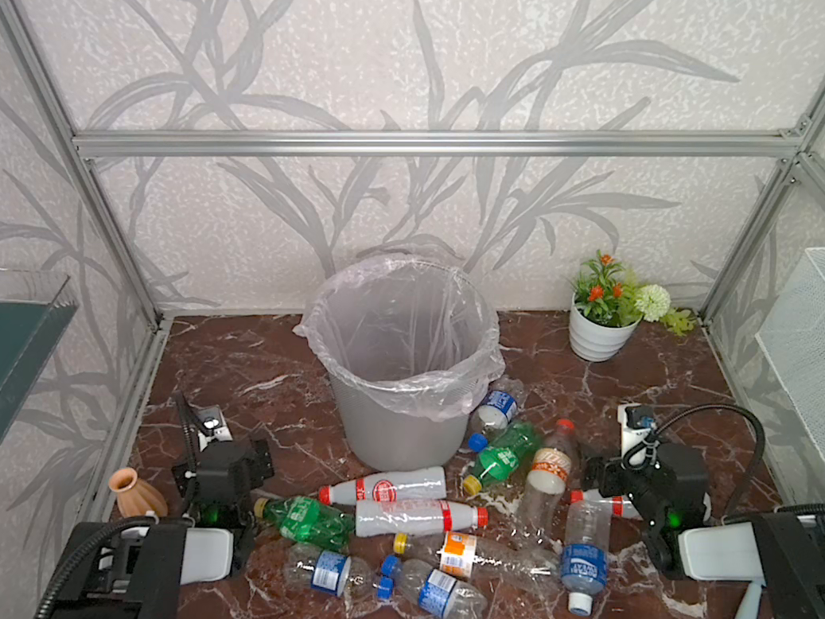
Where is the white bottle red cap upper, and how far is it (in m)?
(430, 483), 0.917 m
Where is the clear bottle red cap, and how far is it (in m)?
(550, 472), 0.933 m
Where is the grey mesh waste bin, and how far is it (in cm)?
(378, 429), 91.8 cm
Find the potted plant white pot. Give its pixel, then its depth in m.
(591, 341), 1.094 m
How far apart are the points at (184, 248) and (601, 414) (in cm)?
85.2
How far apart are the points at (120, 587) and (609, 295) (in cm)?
87.4
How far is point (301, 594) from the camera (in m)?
0.867
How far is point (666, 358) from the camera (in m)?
1.158
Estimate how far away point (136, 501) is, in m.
0.862
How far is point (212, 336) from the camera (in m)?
1.197
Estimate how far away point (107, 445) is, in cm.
108.8
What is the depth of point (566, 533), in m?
0.897
